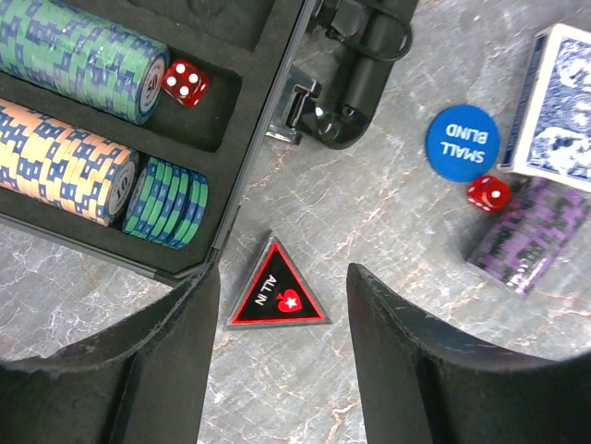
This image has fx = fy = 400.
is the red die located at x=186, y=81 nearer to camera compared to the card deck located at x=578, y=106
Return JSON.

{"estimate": true}

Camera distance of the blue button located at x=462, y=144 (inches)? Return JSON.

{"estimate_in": 10.0}

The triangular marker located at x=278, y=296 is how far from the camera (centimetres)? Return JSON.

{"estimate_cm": 25.0}

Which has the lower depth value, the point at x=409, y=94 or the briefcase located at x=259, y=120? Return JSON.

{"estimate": "briefcase located at x=259, y=120"}

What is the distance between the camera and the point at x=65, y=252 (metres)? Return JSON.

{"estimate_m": 0.242}

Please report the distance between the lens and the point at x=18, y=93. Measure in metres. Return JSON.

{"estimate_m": 0.183}

